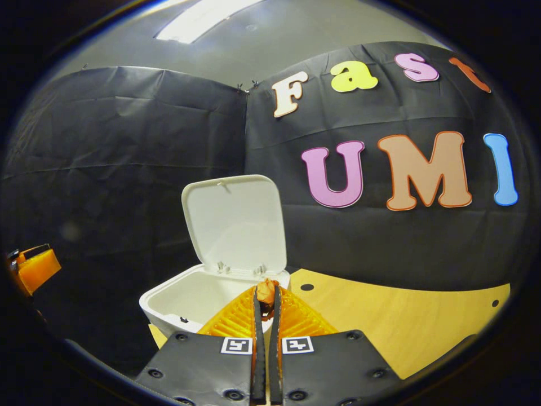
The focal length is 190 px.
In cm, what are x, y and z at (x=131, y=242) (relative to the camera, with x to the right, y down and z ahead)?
(-84.2, 24.5, 86.5)

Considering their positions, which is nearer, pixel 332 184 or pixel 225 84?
pixel 332 184

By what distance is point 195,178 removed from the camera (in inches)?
44.90

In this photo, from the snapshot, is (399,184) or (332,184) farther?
(332,184)

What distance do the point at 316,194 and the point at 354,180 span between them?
215 millimetres

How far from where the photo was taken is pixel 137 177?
911 millimetres

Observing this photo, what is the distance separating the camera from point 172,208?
1.038 m

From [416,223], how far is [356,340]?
0.742 m

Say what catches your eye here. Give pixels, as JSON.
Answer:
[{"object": "bin", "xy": [172, 299]}, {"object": "table", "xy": [403, 332]}, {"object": "small crumpled paper", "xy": [266, 291]}]

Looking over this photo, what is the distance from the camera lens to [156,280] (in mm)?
938

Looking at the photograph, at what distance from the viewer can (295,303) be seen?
3.99 inches

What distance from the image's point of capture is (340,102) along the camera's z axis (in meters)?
0.790

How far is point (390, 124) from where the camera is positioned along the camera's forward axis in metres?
0.614

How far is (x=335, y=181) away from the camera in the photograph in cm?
84.1

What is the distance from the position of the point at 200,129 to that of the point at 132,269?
1.155 m

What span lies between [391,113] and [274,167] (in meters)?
0.779

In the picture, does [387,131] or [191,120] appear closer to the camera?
[387,131]

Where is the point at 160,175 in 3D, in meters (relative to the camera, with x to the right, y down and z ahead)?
(-0.673, -0.209, 0.995)
